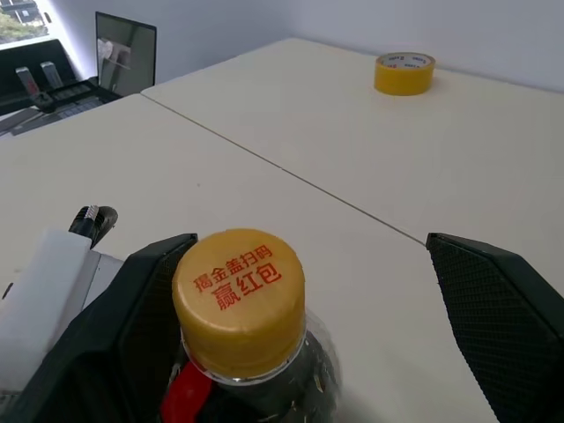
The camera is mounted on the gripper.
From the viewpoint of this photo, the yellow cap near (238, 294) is 0.073 m away.
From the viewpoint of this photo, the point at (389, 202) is 0.322 m away.
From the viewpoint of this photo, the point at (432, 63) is 0.487 m away.
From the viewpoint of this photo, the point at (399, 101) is 0.488 m away.
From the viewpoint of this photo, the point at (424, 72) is 0.484 m away.
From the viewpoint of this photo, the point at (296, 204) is 0.331 m away.
